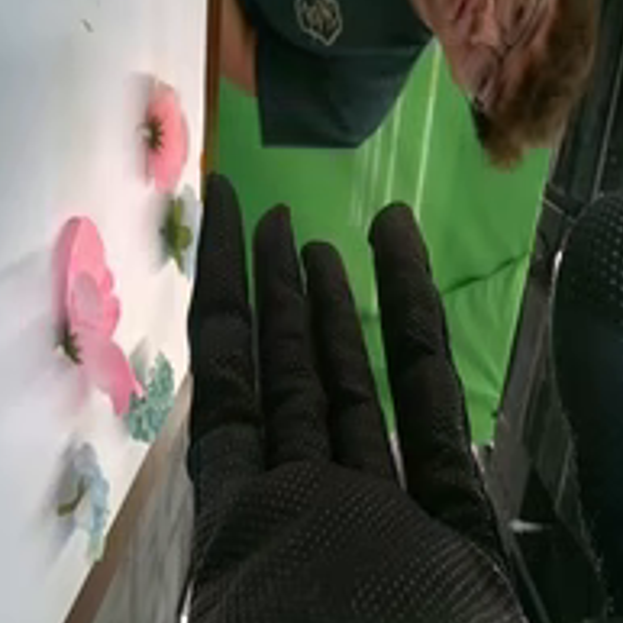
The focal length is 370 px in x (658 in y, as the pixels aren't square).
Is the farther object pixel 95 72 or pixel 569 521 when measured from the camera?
pixel 569 521

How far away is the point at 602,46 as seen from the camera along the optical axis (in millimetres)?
2199

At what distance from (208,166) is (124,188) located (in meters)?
0.182

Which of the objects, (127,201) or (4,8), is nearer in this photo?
(4,8)

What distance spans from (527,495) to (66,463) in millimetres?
3104

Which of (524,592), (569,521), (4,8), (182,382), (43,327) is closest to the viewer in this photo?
(4,8)

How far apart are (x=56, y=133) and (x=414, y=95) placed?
133.7 cm

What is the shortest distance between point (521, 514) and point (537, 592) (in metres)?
0.313

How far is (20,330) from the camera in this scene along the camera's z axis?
189 mm

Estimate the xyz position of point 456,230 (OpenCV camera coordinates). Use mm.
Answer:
(580, -182, 1420)

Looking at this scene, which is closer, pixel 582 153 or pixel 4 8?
pixel 4 8

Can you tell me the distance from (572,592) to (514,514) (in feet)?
1.722

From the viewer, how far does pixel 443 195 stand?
1.401m

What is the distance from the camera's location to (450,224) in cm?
141.6

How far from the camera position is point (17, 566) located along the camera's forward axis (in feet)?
0.661

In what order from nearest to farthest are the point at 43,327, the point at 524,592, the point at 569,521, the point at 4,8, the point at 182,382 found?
1. the point at 4,8
2. the point at 43,327
3. the point at 182,382
4. the point at 569,521
5. the point at 524,592

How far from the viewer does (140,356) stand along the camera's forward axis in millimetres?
322

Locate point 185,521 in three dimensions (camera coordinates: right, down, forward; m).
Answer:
(-0.937, 0.882, 2.790)

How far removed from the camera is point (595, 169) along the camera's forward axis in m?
2.213

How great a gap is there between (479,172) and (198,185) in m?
1.258

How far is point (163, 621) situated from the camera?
2.414 meters

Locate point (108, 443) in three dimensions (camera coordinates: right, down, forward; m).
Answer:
(-0.151, 0.055, 0.280)

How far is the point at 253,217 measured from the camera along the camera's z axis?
142.7cm
